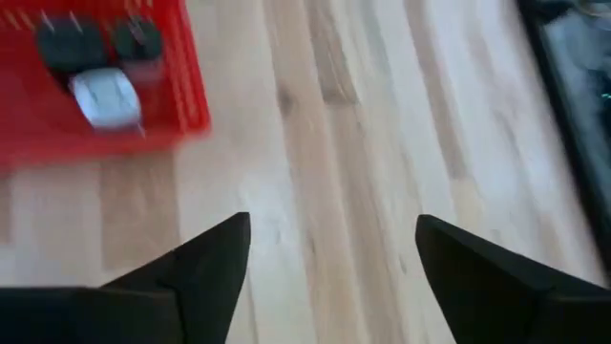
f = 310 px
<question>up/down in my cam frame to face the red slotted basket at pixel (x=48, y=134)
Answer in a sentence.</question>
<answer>In the camera picture, the vertical way to aim at the red slotted basket at pixel (x=48, y=134) is up.</answer>
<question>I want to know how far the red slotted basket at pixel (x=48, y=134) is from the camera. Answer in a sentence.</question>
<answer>Seen from the camera, the red slotted basket at pixel (x=48, y=134) lies at a depth of 19.5cm.</answer>
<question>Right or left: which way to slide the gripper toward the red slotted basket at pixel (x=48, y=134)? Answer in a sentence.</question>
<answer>Relative to my fingers, the red slotted basket at pixel (x=48, y=134) is on my left.</answer>
